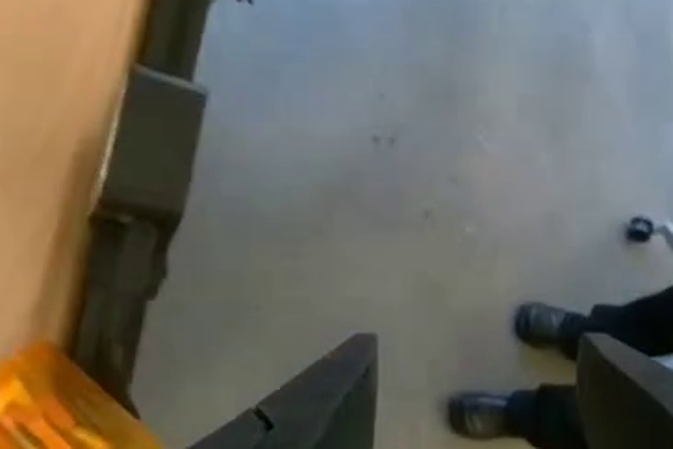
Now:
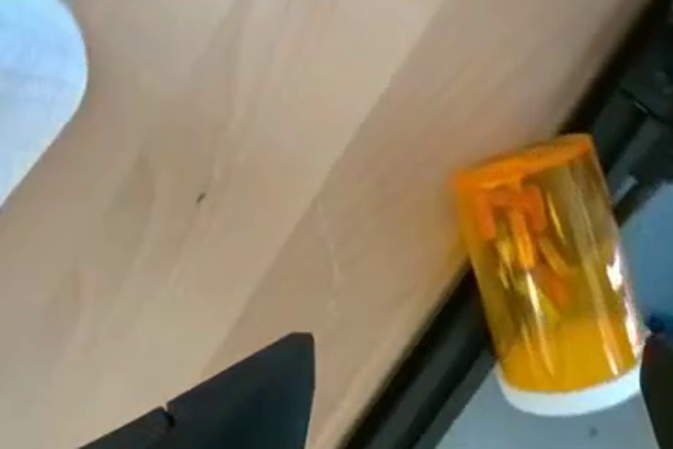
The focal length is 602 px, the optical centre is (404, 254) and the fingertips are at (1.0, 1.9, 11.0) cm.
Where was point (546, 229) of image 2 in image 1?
[74, 421]
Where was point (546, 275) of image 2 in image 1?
out of view
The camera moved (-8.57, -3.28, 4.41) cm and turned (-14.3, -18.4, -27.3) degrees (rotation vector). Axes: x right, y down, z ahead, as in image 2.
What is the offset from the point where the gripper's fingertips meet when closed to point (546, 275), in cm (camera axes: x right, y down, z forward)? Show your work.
Same point in image 1: out of view, so can't triangulate
Estimated depth ~ 17.0 cm
Right of the camera = (x - centre x) * depth / focal length = (546 - 404) * 17.0 / 602 = 4.0 cm
Down from the camera = (y - centre y) * depth / focal length = (275 - 254) * 17.0 / 602 = 0.6 cm
From the fingertips = (right, down, depth) - fingertips = (4.0, 0.6, 17.0) - (1.0, 1.9, 11.0) = (3.0, -1.3, 6.0) cm
Between the fingers? no
